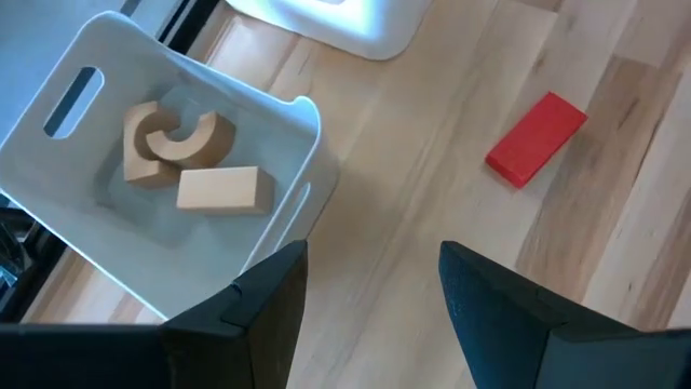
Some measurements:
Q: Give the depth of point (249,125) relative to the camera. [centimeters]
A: 28.6 cm
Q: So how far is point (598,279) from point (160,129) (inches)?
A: 13.0 in
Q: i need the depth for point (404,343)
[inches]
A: 9.1 in
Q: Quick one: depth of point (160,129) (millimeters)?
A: 279 mm
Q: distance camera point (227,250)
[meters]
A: 0.268 m
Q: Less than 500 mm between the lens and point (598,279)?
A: yes
